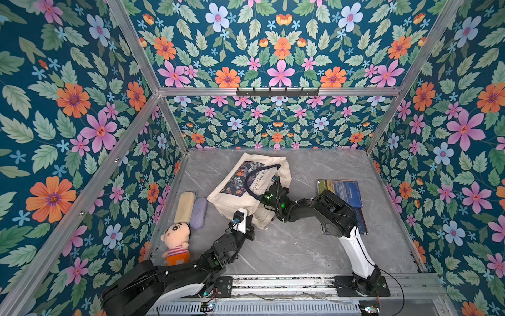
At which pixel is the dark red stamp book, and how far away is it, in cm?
(326, 231), 59.9 cm
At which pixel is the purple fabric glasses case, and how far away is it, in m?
(198, 213), 0.916 m
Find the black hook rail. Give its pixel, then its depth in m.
(286, 92), 0.924 m
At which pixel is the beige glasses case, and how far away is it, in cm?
(183, 213), 91.0 cm
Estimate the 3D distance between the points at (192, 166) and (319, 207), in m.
0.835
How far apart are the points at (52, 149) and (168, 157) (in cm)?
57.7
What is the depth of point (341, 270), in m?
0.797
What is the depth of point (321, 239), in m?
0.879
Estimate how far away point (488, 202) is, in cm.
60.2
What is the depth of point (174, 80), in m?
0.921
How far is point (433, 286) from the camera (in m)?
0.765
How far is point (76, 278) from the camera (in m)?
0.571
